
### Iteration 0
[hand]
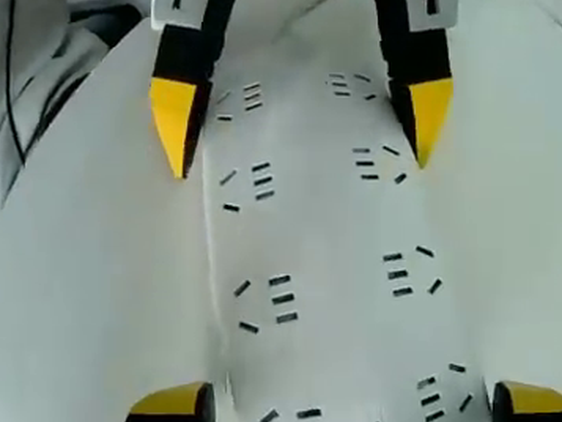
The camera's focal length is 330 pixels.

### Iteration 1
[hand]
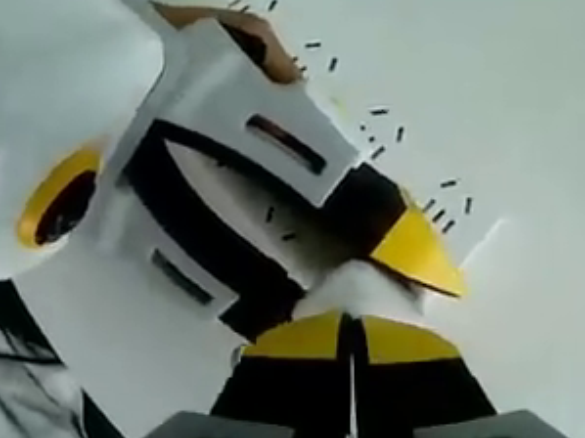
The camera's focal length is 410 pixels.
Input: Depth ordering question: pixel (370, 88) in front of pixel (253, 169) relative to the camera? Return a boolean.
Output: False
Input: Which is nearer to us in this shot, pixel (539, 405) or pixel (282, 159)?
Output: pixel (282, 159)
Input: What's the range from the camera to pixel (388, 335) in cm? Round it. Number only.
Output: 10
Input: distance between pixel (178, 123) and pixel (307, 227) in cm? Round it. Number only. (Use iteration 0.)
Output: 7
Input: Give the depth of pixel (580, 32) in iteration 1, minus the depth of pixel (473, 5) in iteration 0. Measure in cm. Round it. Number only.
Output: -4
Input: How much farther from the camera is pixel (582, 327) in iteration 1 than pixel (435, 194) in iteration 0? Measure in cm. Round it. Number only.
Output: 4
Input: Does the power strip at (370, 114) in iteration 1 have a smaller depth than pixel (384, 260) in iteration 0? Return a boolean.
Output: False
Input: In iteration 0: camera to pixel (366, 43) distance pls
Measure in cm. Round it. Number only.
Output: 20
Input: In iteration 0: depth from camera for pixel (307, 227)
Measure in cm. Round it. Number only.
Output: 12
